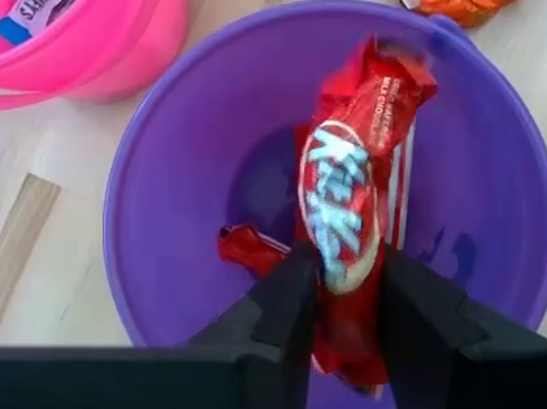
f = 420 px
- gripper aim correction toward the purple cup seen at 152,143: Left 2.4in and up 0.8in
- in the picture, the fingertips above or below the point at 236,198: Below
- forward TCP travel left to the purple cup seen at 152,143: 1.6in
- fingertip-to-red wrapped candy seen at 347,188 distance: 1.2in
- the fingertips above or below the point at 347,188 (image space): Below
